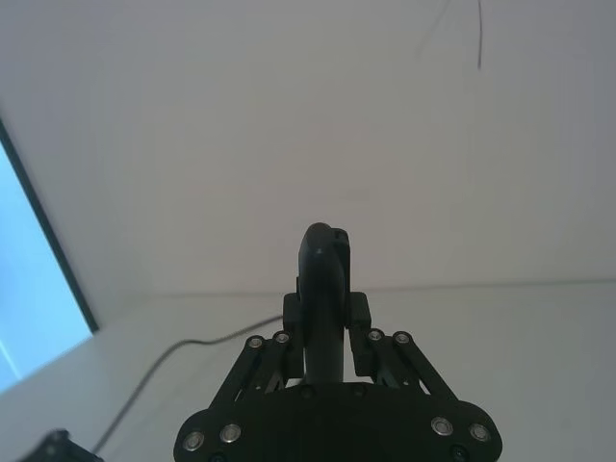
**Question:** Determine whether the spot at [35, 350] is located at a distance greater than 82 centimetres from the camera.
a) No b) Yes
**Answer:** b) Yes

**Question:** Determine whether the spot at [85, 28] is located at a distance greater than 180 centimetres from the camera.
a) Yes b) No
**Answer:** b) No

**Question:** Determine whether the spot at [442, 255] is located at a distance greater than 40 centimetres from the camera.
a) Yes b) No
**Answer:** a) Yes

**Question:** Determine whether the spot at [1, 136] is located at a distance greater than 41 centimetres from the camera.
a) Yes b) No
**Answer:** a) Yes

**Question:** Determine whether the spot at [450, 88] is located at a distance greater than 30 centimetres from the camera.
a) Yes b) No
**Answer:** a) Yes

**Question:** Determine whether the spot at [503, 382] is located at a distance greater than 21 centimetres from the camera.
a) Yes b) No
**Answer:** a) Yes

